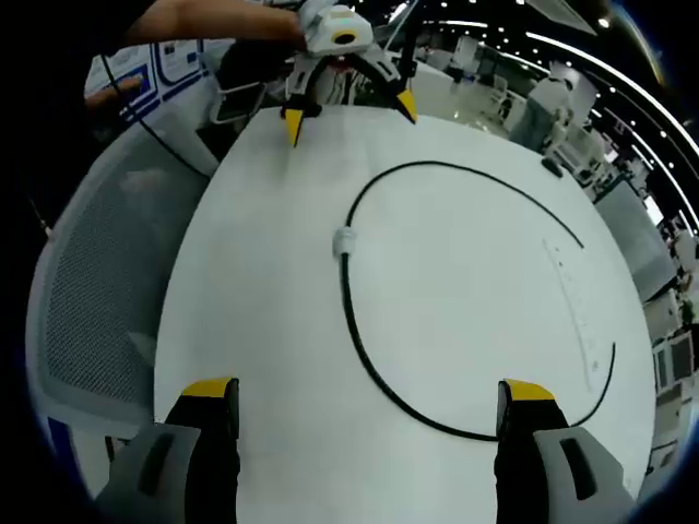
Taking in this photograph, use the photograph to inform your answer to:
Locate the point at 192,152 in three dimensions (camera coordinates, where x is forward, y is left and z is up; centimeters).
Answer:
(26.4, 26.8, 19.1)

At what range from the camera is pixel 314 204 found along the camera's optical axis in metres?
0.292

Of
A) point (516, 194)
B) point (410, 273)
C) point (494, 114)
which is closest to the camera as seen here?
point (410, 273)

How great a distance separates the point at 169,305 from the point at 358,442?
0.242 metres

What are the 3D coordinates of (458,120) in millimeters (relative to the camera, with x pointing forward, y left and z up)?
(2634, -1445, 2196)

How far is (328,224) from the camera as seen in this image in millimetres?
277

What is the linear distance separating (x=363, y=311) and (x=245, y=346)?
120mm

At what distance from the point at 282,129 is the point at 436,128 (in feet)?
1.259

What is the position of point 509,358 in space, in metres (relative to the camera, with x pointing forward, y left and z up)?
(0.211, -0.172, -0.100)

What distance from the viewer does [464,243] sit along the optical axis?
28.8cm

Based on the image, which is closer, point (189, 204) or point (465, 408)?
point (465, 408)

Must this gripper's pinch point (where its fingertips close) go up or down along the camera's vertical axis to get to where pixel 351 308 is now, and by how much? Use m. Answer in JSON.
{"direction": "up", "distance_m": 0.026}

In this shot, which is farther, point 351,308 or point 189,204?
point 189,204

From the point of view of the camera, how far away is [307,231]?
26.7 centimetres

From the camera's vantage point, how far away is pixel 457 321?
22.9 centimetres

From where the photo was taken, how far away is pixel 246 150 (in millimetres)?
355

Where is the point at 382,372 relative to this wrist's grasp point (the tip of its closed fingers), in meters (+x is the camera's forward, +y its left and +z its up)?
(0.069, -0.017, -0.030)

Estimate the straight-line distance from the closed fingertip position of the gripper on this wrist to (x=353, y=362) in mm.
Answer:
75

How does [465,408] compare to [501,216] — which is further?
[501,216]

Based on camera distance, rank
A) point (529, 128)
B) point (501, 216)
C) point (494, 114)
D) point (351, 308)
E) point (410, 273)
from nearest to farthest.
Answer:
point (351, 308) → point (410, 273) → point (501, 216) → point (529, 128) → point (494, 114)

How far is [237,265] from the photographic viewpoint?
23.2 centimetres

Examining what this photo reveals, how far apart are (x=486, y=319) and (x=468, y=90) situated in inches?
212.16

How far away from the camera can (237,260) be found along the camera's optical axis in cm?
23.5

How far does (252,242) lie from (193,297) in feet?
0.311

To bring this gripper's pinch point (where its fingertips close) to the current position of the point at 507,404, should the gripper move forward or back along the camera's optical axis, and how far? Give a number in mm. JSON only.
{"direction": "back", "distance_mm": 41}

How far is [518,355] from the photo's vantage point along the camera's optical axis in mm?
213

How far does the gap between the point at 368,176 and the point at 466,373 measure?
0.986 feet
